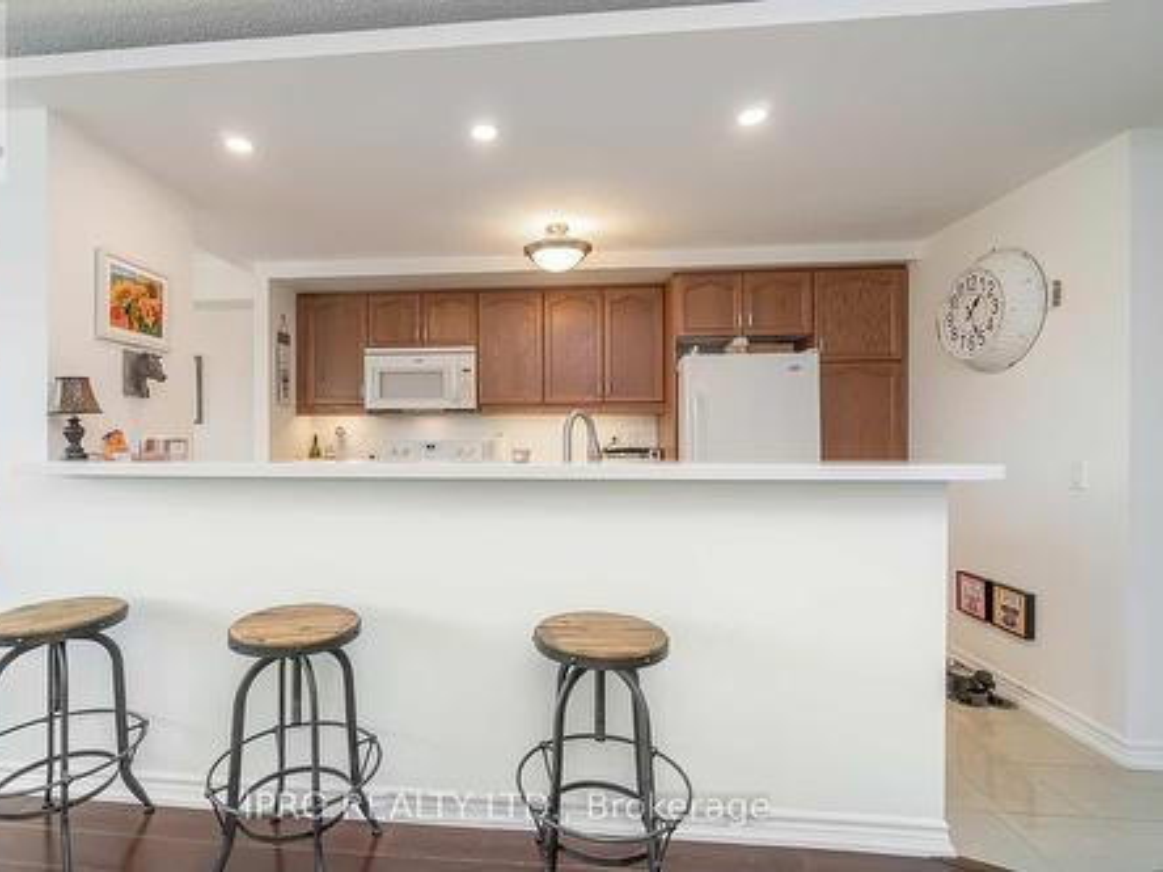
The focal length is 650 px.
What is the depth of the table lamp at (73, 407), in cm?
211.7
